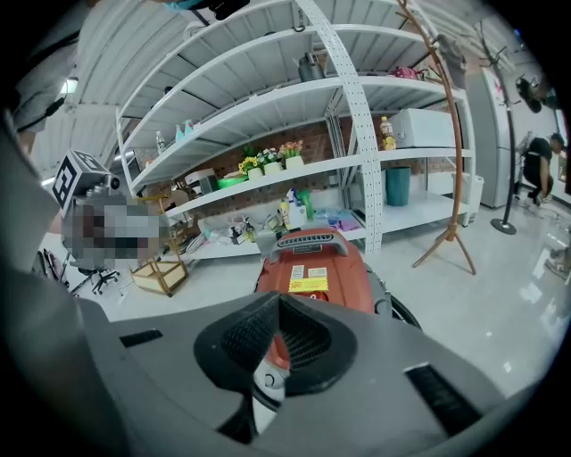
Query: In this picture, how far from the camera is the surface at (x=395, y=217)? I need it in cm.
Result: Estimated at 75.9cm.
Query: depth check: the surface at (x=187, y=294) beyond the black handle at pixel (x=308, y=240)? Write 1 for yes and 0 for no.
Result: 1
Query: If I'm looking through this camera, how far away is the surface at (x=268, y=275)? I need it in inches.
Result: 9.9in, roughly.
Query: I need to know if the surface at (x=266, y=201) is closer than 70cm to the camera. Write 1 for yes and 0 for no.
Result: 0
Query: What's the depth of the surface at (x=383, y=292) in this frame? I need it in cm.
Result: It's roughly 21.5cm from the lens.
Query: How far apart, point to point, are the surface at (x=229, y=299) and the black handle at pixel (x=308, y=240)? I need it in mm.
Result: My estimate is 760mm.
